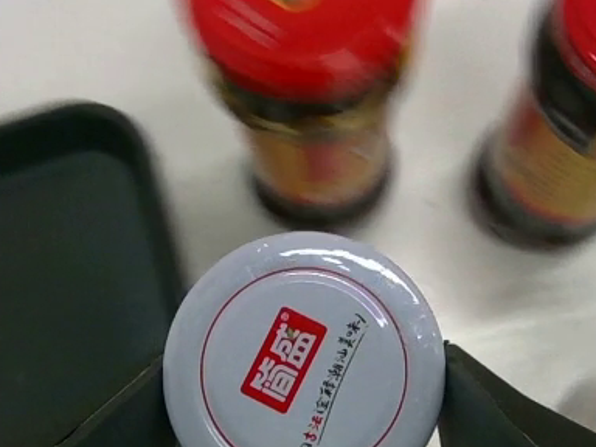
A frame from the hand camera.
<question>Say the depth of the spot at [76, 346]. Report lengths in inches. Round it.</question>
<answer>Approximately 11 in.</answer>
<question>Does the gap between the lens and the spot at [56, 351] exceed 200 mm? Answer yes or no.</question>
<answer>Yes.</answer>
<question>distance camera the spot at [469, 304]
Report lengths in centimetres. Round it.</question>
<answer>Approximately 27 cm.</answer>
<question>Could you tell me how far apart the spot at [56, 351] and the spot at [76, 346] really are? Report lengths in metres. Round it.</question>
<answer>Approximately 0.01 m.</answer>
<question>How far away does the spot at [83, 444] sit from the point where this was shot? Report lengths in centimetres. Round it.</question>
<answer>Approximately 9 cm.</answer>
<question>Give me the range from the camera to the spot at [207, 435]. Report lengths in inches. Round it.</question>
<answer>Approximately 5 in.</answer>
